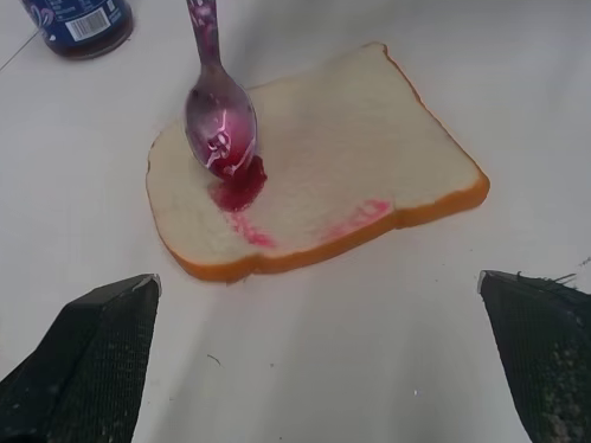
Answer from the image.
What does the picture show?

A spoon is spreading red jam on a slice of white bread on a white surface, with part of a jar at the top left and gripper fingers at both sides.

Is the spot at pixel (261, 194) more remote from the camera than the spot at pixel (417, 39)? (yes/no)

No

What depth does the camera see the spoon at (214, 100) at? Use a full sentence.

Measured from the camera, the spoon at (214, 100) is 183 mm away.

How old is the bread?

The photo can't show how old the bread is.

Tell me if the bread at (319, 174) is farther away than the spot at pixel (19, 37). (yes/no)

No

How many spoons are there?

There is one spoon.

